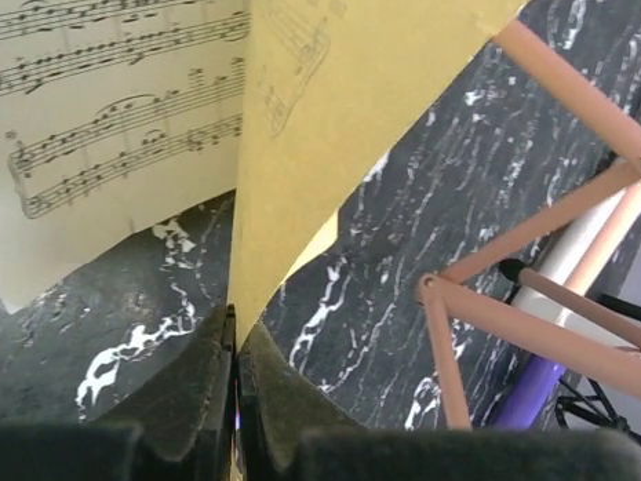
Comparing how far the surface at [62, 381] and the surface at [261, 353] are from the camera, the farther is the surface at [62, 381].
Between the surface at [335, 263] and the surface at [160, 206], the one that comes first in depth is the surface at [160, 206].
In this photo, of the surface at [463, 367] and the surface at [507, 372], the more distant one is the surface at [507, 372].
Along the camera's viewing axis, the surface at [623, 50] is 60.3 centimeters out.
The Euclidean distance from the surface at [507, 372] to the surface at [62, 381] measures 53.1 centimeters.
